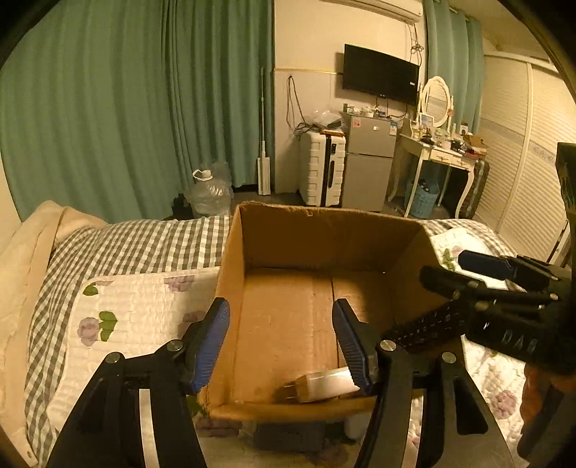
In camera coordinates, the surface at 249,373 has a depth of 21 centimeters.
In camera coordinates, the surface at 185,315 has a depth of 25 centimeters.
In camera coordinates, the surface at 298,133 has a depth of 171 centimeters.
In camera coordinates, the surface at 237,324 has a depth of 24 centimeters.
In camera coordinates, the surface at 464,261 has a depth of 15 centimeters.
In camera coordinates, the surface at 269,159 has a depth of 192 centimeters.
